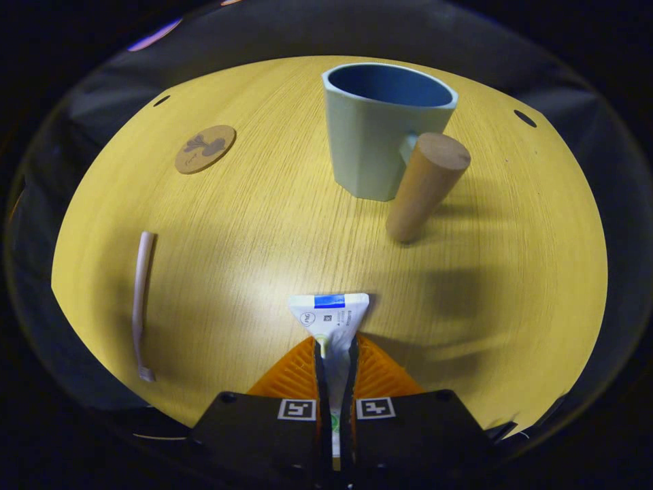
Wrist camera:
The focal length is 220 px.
[INFO] less depth (the point at x=258, y=161 vs the point at x=369, y=177): point at x=369, y=177
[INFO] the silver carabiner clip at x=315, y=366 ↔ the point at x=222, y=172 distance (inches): no silver carabiner clip visible
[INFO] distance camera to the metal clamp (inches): not in this picture
[INFO] distance between the point at x=305, y=120 and the cup at x=378, y=133 (inches): 6.0
[INFO] the toothpaste distance from lens (inches): 5.3
